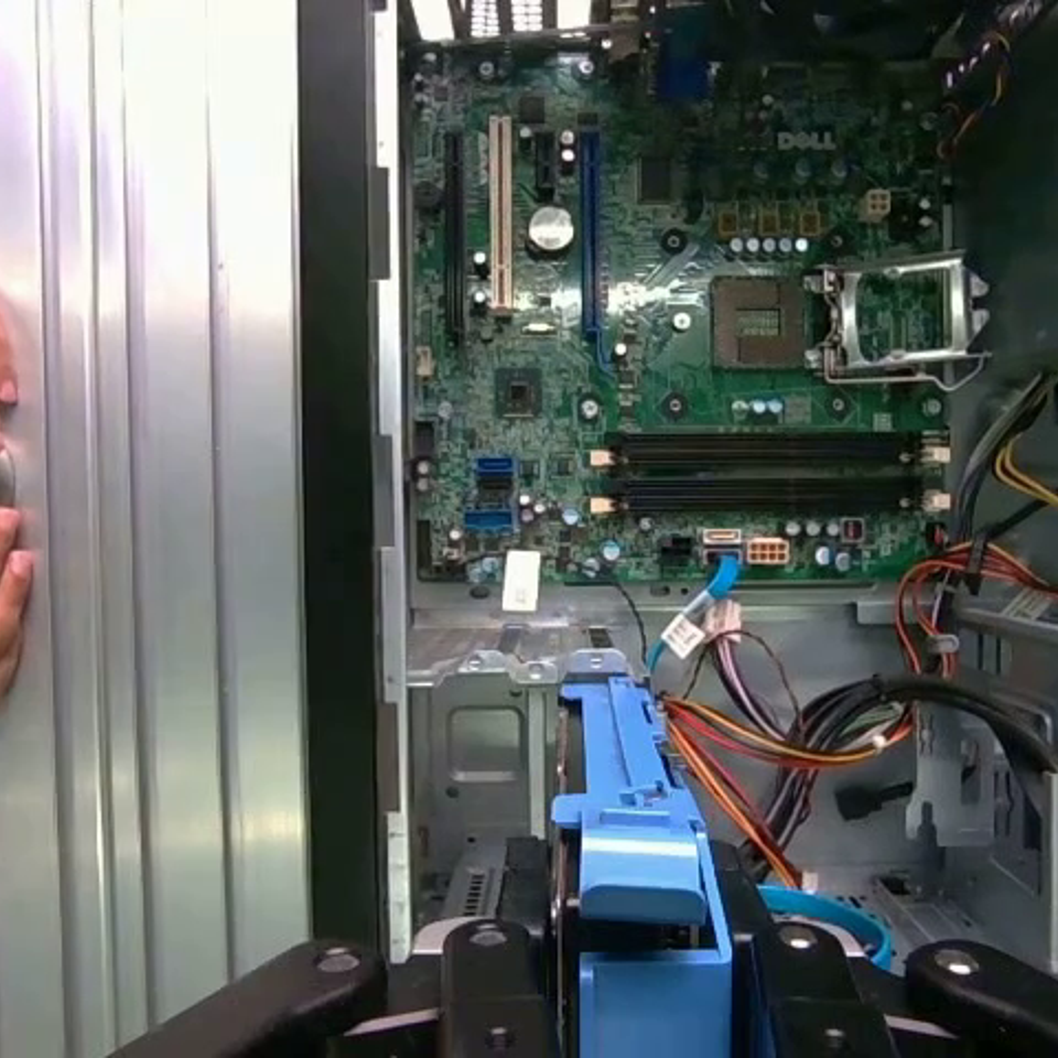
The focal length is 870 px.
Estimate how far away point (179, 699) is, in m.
0.42
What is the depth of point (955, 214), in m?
0.40
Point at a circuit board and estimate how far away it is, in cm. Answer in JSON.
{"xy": [664, 325], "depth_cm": 40.1}
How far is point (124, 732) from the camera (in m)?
0.42
